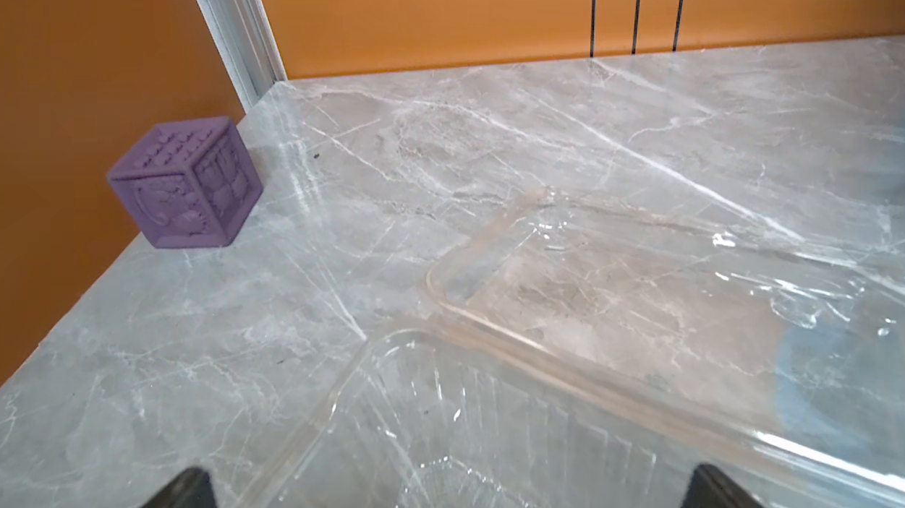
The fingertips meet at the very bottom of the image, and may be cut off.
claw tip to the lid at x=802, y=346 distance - 17.6 cm
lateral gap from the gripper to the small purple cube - Left: 15.3 cm
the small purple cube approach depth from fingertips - 19.4 cm
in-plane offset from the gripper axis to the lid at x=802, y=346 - Right: 14.3 cm; down: 4.6 cm
